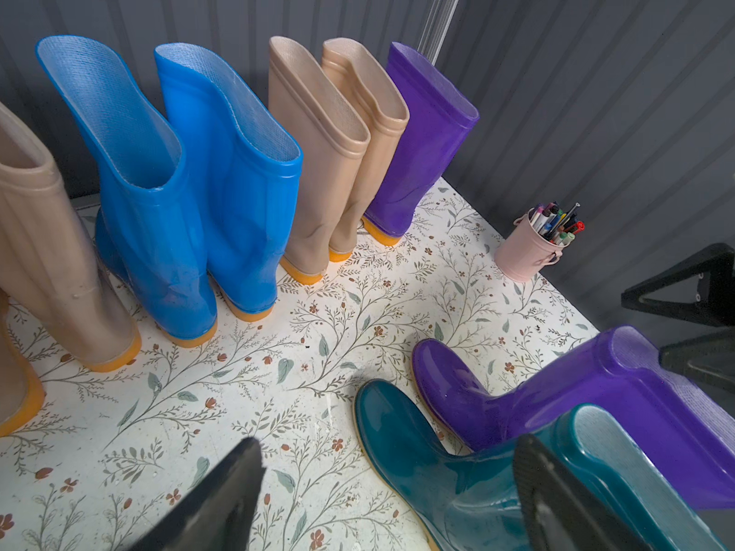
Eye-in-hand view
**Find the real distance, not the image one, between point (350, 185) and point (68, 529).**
Approximately 39.7 cm.

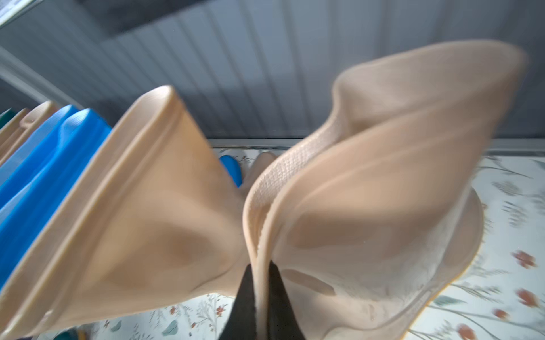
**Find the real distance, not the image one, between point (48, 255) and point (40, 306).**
Approximately 3.3 cm.

